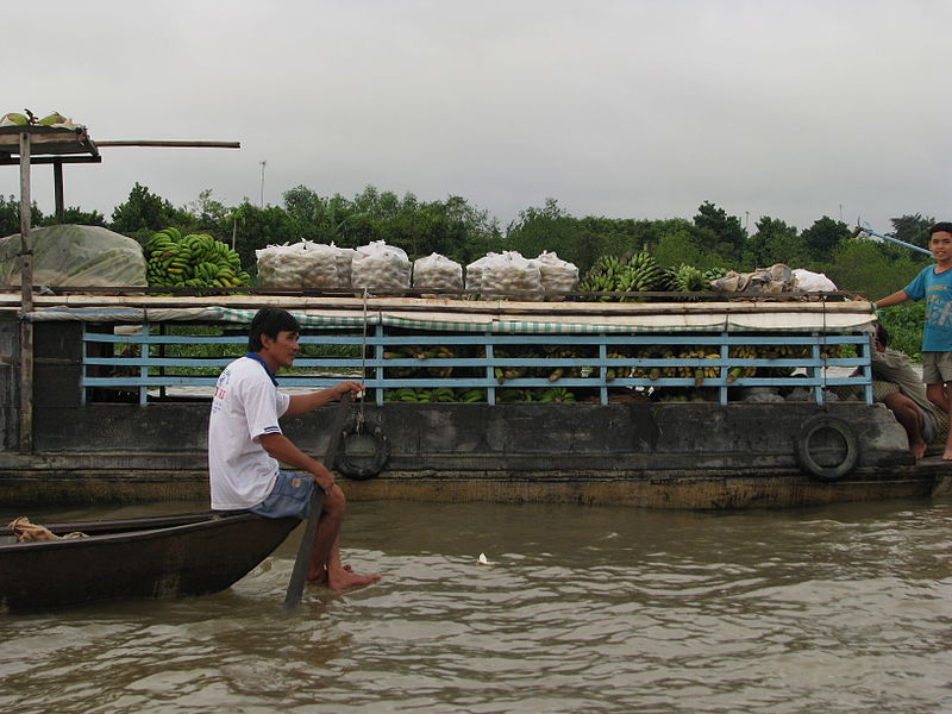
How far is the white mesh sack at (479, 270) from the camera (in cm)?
738.7
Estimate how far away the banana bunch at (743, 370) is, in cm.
719.1
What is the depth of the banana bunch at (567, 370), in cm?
719.5
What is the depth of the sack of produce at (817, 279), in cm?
738.7
